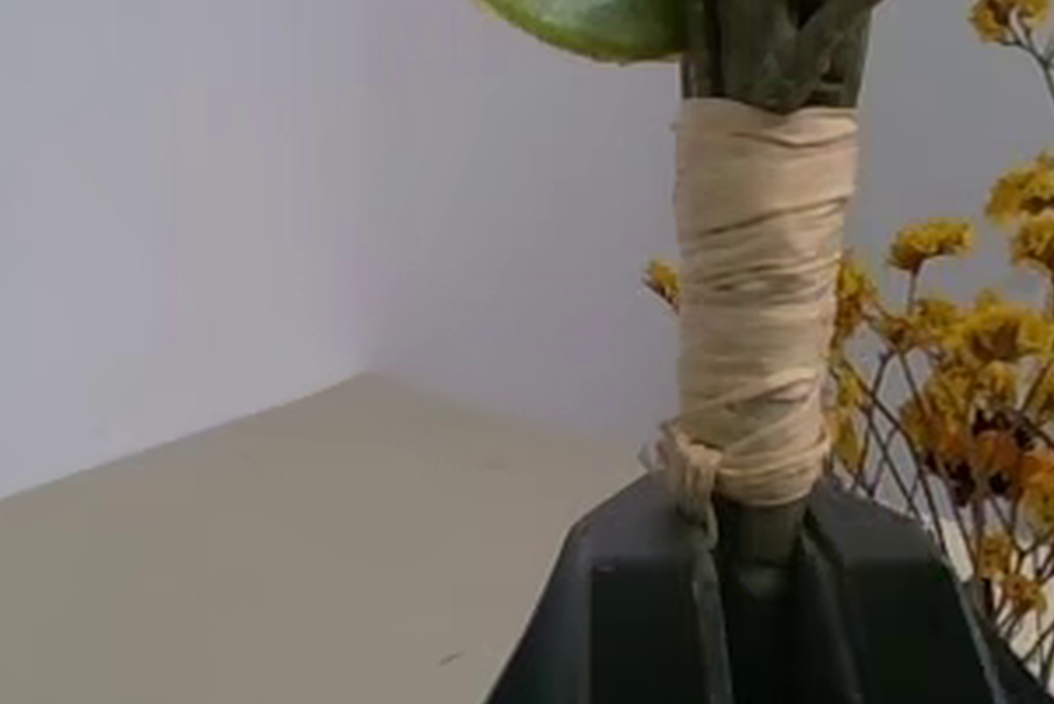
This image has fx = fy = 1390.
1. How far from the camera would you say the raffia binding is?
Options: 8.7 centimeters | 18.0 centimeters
8.7 centimeters
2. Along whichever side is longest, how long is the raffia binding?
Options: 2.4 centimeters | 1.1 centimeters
2.4 centimeters
